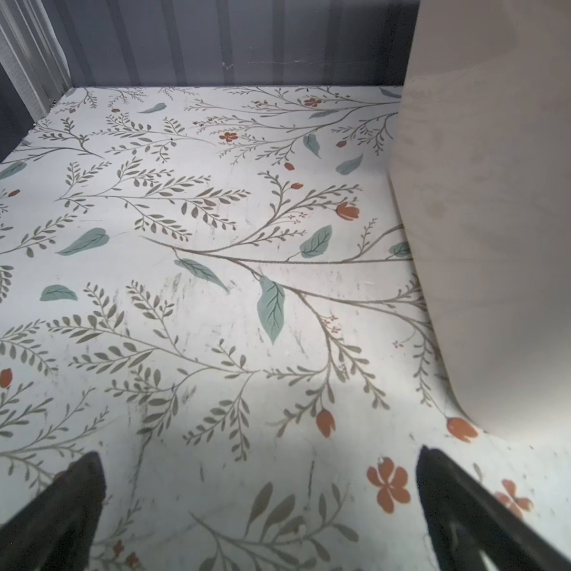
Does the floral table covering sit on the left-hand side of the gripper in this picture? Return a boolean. true
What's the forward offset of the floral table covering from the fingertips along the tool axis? about 9.5 centimetres
